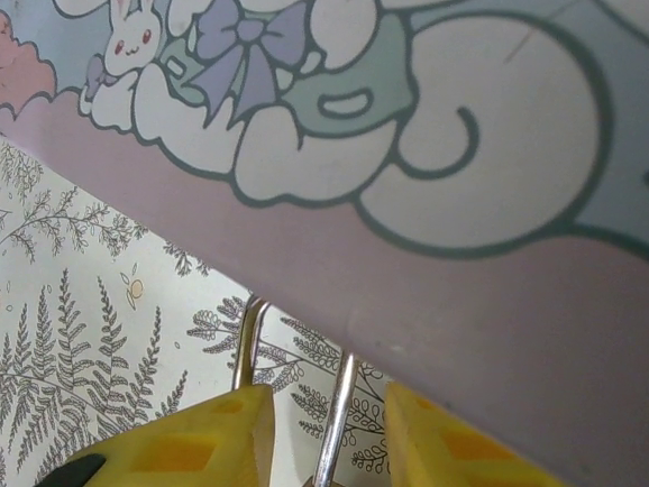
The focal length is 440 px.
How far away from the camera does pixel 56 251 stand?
0.212 m

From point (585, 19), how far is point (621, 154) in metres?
0.011

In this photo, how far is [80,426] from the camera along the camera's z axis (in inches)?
7.02

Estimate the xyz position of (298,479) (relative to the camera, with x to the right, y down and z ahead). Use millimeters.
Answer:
(-7, 66, 122)

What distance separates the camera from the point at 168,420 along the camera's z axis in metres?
0.075

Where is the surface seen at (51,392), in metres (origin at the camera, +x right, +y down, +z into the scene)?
(-0.122, 0.066, 0.194)

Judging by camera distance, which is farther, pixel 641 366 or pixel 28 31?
pixel 28 31

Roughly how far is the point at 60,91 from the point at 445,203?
0.073 metres

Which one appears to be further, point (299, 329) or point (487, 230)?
point (299, 329)

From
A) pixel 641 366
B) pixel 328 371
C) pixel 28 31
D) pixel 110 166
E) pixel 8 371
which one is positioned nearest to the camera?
pixel 641 366

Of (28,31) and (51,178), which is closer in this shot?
(28,31)

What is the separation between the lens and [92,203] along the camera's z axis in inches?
7.95

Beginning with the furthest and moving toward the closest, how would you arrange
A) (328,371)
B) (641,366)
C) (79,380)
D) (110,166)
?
1. (79,380)
2. (328,371)
3. (110,166)
4. (641,366)

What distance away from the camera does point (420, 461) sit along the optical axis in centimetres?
6.3

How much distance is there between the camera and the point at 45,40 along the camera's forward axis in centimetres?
8.2

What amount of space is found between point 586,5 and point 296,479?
0.126 meters

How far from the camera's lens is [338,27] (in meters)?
0.044

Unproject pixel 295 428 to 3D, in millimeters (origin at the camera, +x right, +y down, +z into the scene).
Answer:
(-8, 53, 125)

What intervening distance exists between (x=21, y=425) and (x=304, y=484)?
0.160m

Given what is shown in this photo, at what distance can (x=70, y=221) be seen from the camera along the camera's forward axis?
0.687ft

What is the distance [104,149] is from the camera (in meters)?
0.064

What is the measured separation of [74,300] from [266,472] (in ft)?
0.497

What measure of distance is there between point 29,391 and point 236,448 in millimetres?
190
